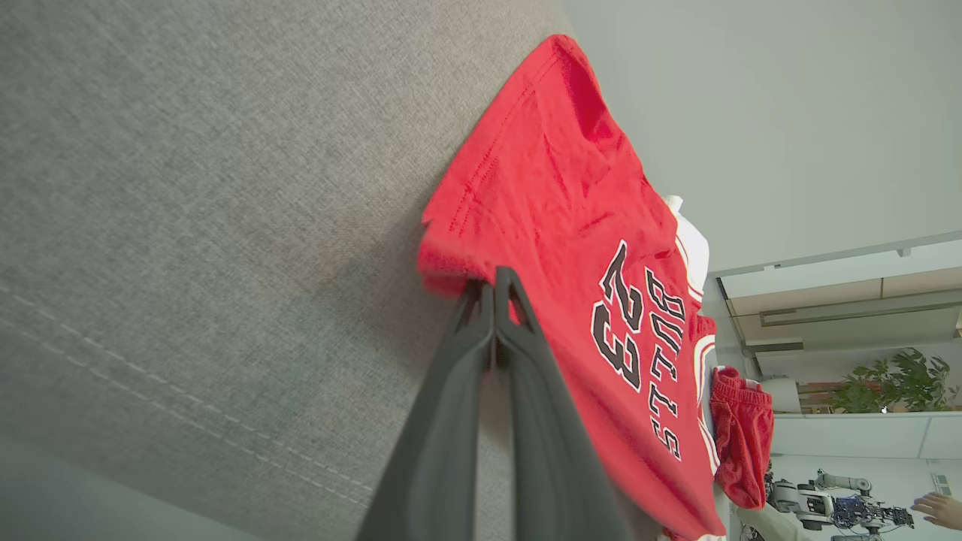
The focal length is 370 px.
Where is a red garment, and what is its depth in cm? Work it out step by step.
Position in the image: (742, 415)
Endpoints: (739, 376), (747, 507)
Size in the image = sqrt((747 - 739)^2 + (507 - 376)^2) = 131 px
Actual size: about 16.7 cm
Depth = focal length * actual size / size in the image = 370 * 16.7 / 131 = 47.2 cm
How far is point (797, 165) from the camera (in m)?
0.665
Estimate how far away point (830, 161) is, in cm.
63.9
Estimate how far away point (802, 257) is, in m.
0.807
